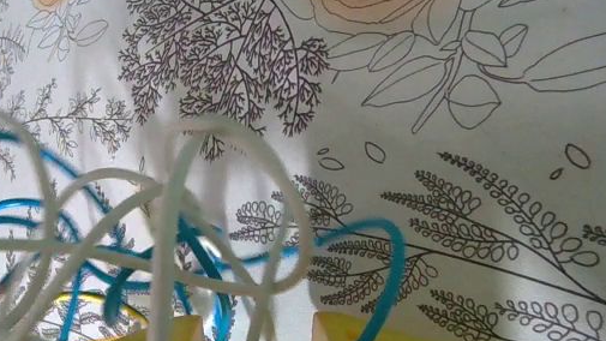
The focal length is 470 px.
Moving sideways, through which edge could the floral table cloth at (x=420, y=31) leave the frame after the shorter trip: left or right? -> Right.
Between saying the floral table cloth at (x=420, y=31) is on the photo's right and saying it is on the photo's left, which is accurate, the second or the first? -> The first.
